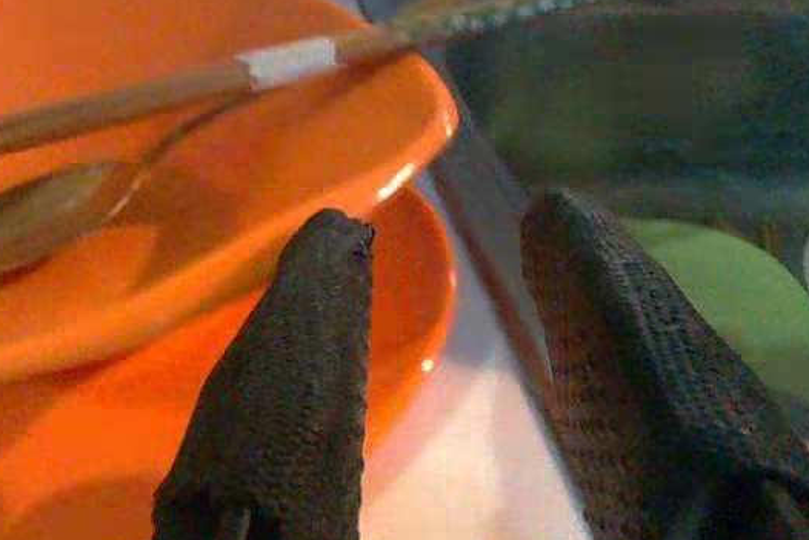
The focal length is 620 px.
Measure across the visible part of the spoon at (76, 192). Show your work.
Actual span ≈ 2.0 cm
Endpoints: (66, 166), (92, 230)
Span in the image = √((92 - 66)² + (230 - 166)²) = 69 px
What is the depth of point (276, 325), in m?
0.07
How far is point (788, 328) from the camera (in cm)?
42.1
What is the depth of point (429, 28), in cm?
16.6
